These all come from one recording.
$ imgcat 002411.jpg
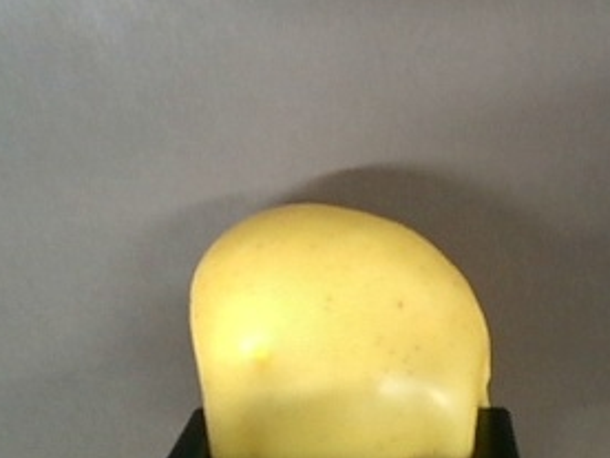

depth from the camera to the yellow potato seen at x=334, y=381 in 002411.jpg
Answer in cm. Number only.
14.6
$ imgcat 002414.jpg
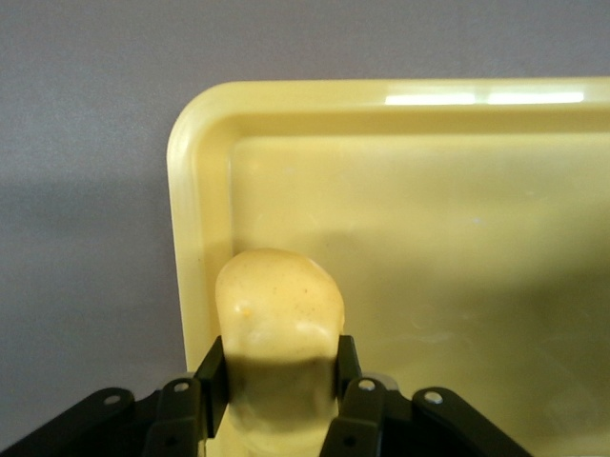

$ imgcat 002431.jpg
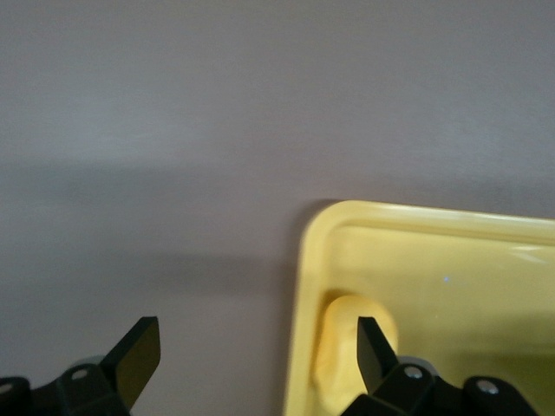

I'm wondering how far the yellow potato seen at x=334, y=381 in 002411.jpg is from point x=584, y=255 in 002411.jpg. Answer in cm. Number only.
6.3
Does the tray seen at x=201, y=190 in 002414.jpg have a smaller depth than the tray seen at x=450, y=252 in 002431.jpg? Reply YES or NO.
YES
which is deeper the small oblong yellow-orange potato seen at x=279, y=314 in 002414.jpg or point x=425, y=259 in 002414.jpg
point x=425, y=259 in 002414.jpg
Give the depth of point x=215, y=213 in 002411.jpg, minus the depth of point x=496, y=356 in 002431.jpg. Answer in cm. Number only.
-10.9
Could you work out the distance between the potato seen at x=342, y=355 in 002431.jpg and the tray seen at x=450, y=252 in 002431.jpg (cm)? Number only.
12.4
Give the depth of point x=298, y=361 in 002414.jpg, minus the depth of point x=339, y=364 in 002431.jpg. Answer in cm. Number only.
-11.7
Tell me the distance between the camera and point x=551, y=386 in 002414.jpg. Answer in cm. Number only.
24.0
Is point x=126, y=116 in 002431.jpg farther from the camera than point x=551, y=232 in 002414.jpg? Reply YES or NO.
YES
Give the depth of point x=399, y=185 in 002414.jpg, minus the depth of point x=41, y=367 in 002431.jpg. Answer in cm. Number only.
-11.5
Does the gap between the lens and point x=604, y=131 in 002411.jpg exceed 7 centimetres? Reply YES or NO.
YES
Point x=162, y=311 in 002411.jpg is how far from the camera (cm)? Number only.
19.2
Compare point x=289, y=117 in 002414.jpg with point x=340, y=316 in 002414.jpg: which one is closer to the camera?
point x=340, y=316 in 002414.jpg
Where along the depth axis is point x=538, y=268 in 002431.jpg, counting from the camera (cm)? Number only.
27.7
